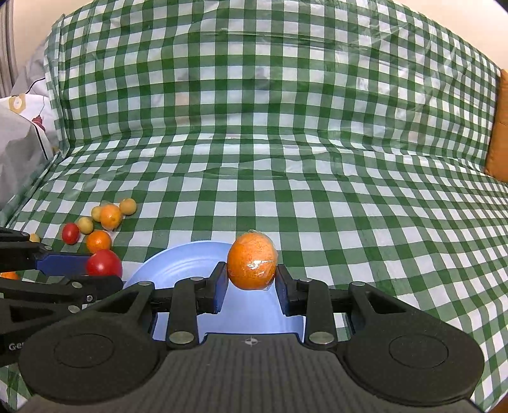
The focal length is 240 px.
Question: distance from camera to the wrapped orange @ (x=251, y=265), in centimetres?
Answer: approximately 13.6 centimetres

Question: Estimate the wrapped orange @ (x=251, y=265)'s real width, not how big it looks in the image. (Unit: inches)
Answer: approximately 1.2 inches

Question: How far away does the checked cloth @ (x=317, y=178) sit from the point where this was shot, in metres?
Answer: approximately 0.425 metres

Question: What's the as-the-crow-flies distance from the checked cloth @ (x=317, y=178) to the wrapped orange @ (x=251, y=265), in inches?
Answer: approximately 12.9 inches

